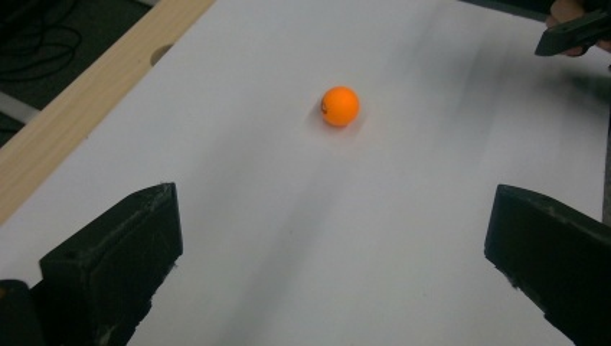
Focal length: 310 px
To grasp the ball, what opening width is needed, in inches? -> 1.5
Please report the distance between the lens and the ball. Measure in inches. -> 12.3
